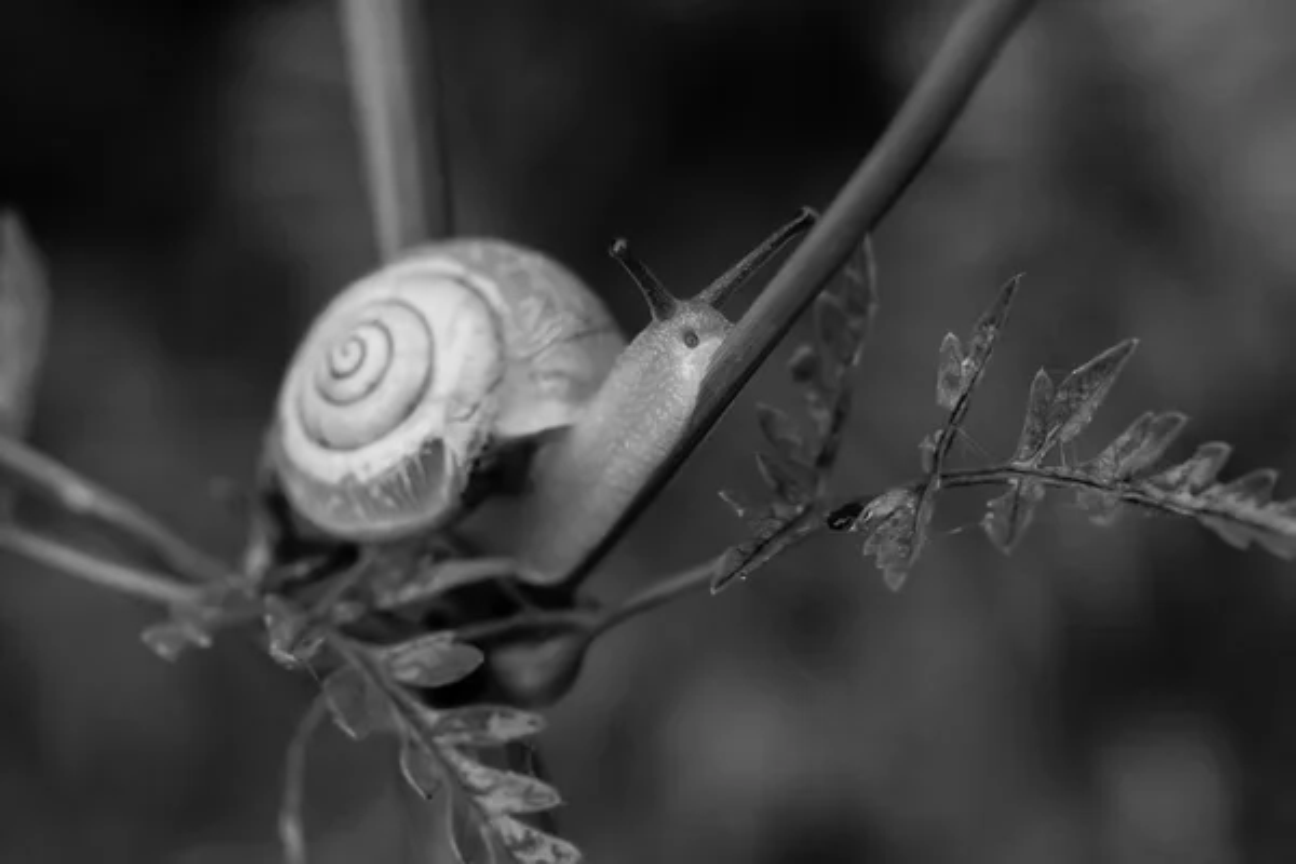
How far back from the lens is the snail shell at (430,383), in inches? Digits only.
4.6
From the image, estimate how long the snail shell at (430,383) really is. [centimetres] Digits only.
1.8
